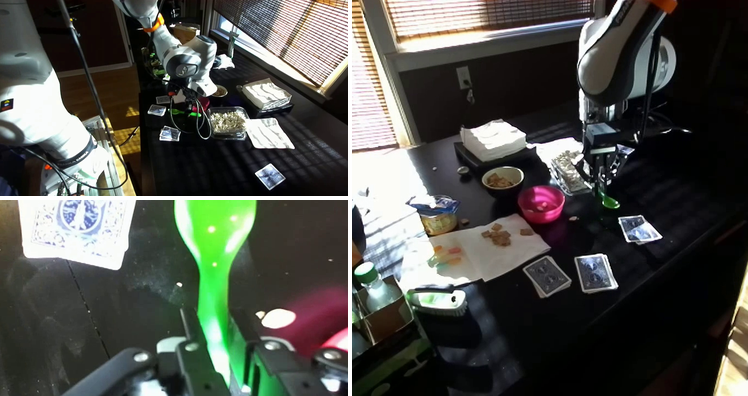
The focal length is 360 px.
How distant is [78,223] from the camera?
222 millimetres

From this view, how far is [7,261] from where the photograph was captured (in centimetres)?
22.5

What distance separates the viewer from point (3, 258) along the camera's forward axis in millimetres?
225

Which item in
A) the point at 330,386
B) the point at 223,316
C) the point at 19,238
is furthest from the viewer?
the point at 19,238

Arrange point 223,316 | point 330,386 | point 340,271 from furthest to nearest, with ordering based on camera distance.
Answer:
point 340,271 > point 223,316 > point 330,386

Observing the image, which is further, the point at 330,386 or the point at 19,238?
the point at 19,238

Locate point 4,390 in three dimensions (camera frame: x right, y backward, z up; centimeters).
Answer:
(-12.0, -24.6, -6.5)

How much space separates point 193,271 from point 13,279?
0.391 ft

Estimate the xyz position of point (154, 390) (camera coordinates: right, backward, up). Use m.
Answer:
(-0.007, -0.120, -0.031)

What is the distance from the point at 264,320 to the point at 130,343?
0.09 metres

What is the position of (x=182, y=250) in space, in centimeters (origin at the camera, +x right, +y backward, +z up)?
(0.6, -23.3, 3.1)

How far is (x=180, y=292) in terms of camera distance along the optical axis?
24.0 cm

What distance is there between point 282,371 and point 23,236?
0.18 meters

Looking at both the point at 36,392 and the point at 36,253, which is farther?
the point at 36,392

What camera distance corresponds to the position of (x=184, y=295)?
241 mm

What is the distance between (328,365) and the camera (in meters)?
0.12

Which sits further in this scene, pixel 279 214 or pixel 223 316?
pixel 279 214

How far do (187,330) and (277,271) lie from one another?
0.389 ft

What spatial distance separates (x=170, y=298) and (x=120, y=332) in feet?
0.14

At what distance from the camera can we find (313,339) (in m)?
0.26

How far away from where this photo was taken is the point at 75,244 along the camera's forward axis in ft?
0.74

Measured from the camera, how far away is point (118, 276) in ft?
0.77
